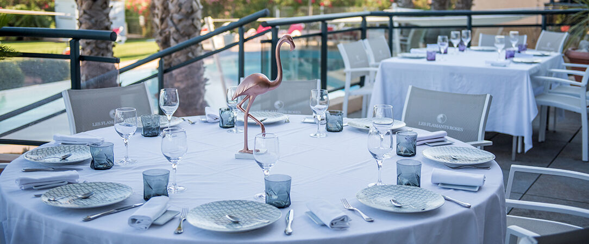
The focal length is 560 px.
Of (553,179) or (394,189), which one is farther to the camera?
(553,179)

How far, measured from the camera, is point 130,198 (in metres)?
1.72

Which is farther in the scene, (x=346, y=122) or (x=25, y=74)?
(x=25, y=74)

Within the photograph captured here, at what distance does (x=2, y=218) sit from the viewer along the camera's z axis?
5.94ft

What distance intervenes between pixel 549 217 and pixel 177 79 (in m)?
3.27

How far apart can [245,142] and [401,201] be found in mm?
759

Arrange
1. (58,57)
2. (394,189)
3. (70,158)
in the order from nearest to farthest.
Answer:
1. (394,189)
2. (70,158)
3. (58,57)

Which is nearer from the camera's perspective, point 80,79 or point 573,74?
point 80,79

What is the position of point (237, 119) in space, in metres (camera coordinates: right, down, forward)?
(-0.28, -0.01, 2.78)

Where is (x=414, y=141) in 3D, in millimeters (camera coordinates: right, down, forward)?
(479, 77, 2215)

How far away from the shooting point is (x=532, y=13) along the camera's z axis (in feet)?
21.3

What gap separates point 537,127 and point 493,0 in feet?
28.9

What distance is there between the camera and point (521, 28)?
7348 mm

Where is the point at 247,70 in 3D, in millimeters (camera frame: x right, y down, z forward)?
(-488, -539, 5773)

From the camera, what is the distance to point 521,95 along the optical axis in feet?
14.8

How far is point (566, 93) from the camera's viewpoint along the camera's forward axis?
5062 mm

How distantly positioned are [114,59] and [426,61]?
2745mm

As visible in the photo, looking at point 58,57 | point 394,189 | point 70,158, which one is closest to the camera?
point 394,189

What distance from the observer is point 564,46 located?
23.0 feet

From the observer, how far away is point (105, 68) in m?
4.05

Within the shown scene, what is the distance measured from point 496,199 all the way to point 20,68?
3.38m

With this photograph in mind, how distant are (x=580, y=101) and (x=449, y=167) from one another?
3139 millimetres

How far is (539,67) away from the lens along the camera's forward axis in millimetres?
4832
